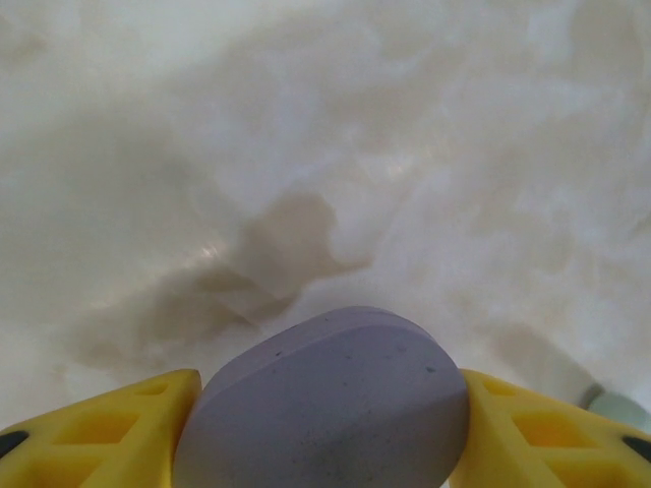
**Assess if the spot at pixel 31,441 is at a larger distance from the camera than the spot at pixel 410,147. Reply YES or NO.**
NO

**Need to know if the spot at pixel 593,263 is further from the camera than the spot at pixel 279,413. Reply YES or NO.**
YES

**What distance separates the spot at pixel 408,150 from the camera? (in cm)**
From the lens, the spot at pixel 408,150 is about 10.5 cm away.

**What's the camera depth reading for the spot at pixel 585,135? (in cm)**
The spot at pixel 585,135 appears at a camera distance of 11.0 cm.

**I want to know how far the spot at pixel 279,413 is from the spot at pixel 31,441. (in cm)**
The vector from the spot at pixel 279,413 to the spot at pixel 31,441 has a length of 3.8 cm.

